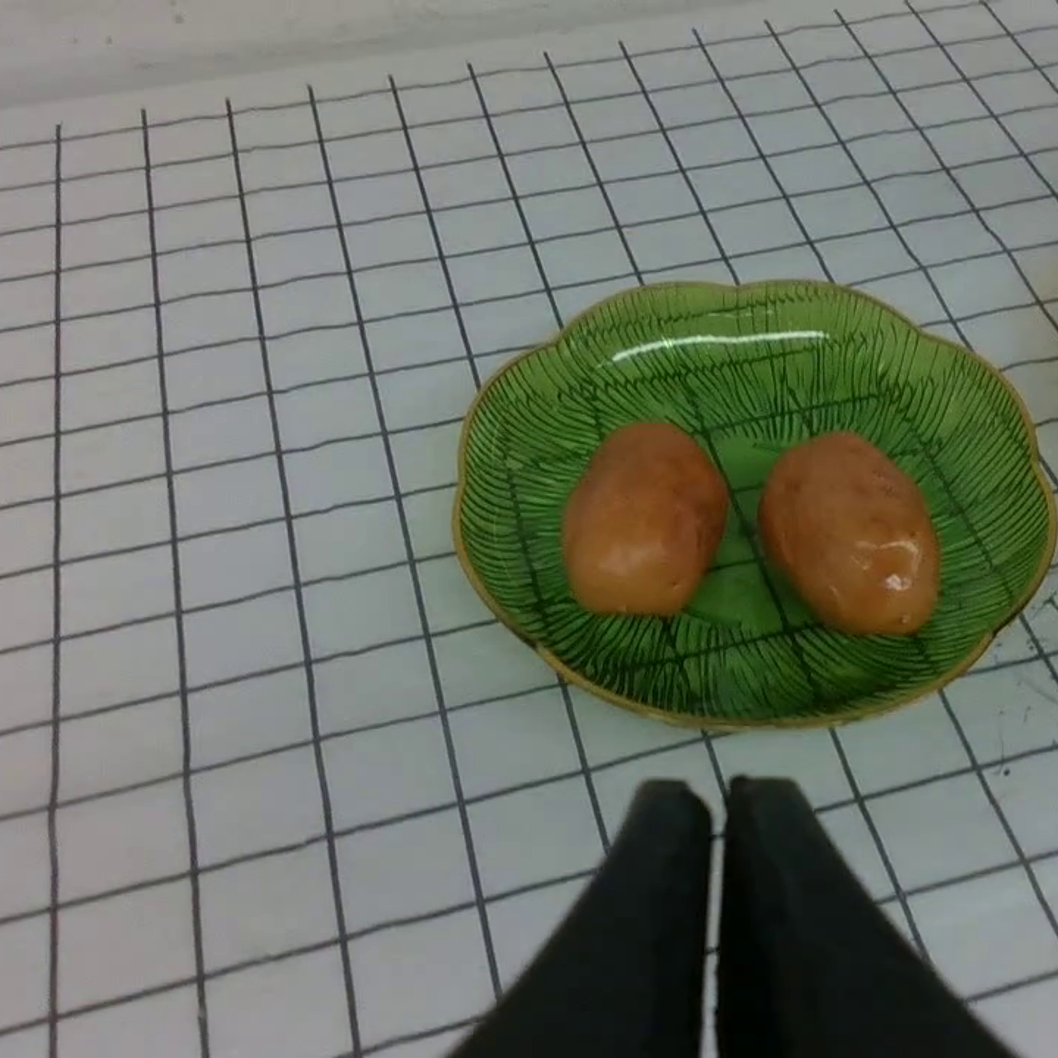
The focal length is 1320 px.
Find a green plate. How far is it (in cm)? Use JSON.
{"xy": [766, 365], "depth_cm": 61.6}
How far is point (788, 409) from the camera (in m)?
0.611
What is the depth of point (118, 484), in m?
0.590
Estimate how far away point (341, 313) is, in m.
0.663
